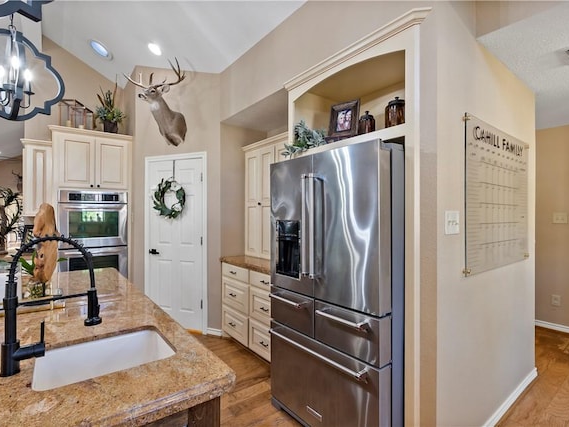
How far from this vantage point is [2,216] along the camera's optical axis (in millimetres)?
3433

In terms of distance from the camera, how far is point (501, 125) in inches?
84.7

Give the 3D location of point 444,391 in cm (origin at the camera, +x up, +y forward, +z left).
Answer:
(-93, 162, -83)

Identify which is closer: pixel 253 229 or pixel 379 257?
pixel 379 257

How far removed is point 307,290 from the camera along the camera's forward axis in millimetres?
1889

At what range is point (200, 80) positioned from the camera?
141 inches

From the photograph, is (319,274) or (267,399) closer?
(319,274)

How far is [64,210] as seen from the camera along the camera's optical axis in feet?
11.7

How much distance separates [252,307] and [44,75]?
374 centimetres

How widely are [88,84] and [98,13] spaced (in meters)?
1.23

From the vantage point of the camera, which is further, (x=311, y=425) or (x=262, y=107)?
(x=262, y=107)

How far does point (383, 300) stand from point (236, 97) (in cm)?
256

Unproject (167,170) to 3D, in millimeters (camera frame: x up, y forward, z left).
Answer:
(530, 3726, 1446)

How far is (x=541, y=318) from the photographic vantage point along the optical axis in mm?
3766

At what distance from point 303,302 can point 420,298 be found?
670 mm

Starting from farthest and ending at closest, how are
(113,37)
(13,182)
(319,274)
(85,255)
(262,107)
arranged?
1. (13,182)
2. (113,37)
3. (262,107)
4. (319,274)
5. (85,255)

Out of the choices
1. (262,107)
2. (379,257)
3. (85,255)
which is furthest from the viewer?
(262,107)

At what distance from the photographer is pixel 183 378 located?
84 cm

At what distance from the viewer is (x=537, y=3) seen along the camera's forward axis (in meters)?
1.65

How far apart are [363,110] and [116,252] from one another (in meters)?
3.39

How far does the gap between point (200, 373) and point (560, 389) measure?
3050 millimetres

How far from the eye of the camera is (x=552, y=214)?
3.67 metres

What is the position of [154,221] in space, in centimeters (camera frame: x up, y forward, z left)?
(-10, 377, 163)
